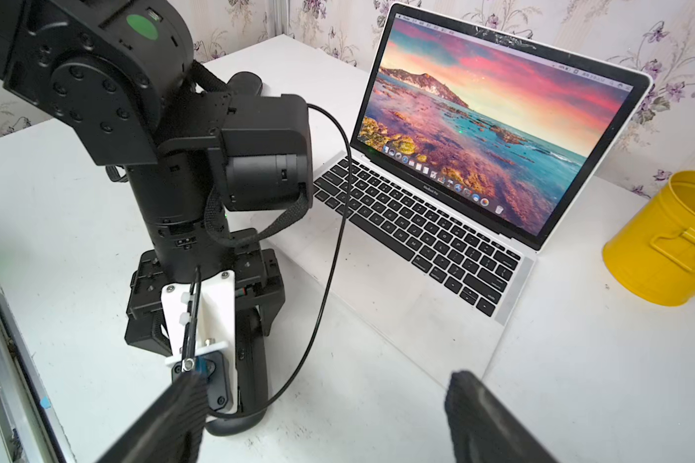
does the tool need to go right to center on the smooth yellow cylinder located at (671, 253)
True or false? true
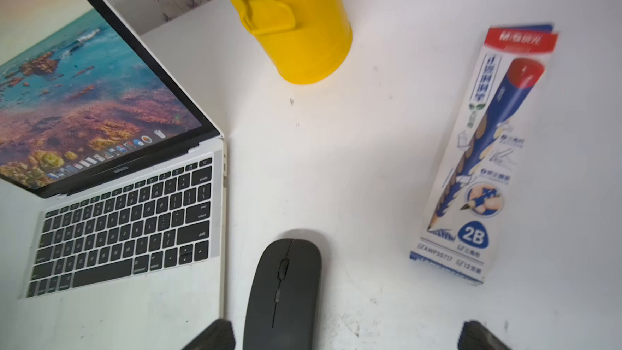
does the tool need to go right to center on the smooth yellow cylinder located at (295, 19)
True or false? false
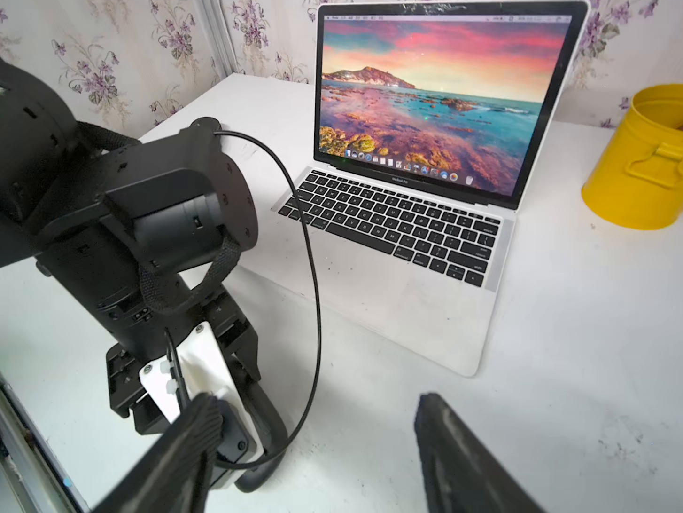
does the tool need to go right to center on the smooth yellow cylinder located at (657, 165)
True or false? true
